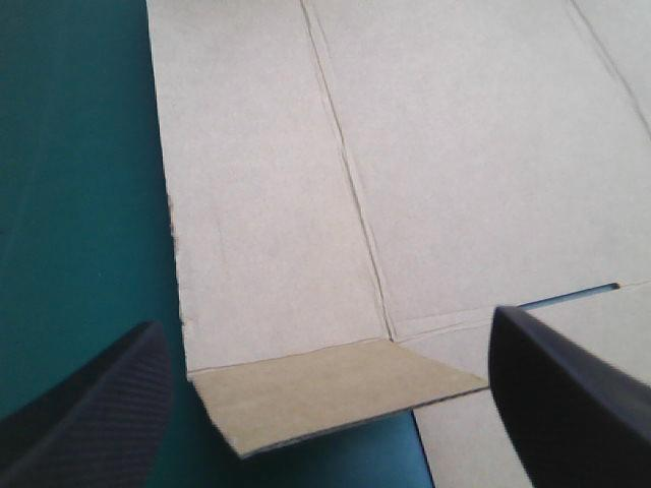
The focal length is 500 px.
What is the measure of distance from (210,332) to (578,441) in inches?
7.66

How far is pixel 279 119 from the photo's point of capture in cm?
30.4

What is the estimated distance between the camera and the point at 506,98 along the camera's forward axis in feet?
1.010

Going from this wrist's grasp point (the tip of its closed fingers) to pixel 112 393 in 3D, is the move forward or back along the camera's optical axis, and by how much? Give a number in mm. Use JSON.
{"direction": "back", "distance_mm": 28}

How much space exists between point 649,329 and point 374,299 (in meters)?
0.135

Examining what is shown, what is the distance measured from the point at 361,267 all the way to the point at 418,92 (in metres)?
0.121

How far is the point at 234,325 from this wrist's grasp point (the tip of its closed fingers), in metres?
0.141

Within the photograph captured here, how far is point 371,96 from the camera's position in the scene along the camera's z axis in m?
0.310

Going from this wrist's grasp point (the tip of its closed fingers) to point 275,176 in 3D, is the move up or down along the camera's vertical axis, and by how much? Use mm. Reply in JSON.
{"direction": "up", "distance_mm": 56}

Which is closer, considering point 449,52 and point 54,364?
point 54,364

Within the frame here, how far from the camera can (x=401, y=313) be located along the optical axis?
0.254 metres

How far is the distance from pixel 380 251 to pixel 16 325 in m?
0.188

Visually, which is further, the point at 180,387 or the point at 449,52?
the point at 449,52

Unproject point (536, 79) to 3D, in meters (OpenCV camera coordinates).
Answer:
(0.133, -0.086, 0.313)

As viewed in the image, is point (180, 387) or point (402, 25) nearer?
point (180, 387)

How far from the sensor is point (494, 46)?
0.325 meters

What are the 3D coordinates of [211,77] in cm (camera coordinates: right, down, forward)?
(-7.0, -8.9, 31.8)

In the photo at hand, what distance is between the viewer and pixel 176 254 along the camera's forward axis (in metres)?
0.266

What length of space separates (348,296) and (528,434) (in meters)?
0.160

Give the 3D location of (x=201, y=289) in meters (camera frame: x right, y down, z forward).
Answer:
(-0.062, 0.036, 0.259)

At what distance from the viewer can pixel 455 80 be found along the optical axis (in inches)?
12.36

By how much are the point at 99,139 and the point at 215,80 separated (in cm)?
7.8

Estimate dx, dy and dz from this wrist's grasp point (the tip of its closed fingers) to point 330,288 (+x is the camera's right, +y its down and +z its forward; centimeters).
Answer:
(0.3, 0.4, 14.0)

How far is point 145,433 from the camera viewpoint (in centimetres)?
10.5

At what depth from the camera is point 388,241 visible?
27.0cm
